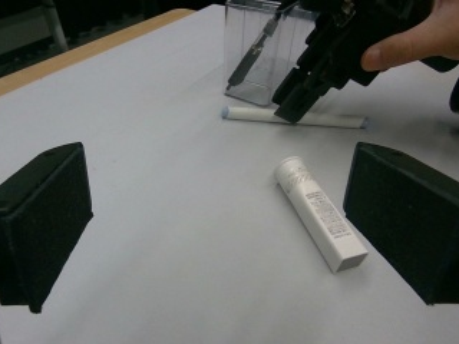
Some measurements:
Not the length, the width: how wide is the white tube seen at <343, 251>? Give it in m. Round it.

0.02m.

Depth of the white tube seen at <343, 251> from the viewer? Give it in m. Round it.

0.19m.

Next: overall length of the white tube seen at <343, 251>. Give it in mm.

90mm.

